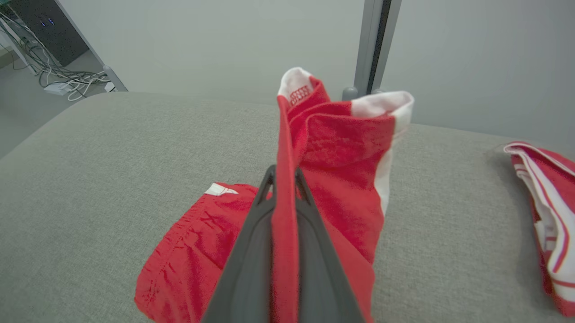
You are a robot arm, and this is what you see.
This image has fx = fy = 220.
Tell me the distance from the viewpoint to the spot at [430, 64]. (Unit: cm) 47.4
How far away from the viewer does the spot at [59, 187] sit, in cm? 29.2
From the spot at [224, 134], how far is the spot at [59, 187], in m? 0.239
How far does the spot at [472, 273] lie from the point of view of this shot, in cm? 17.8
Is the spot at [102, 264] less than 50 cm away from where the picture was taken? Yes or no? Yes.
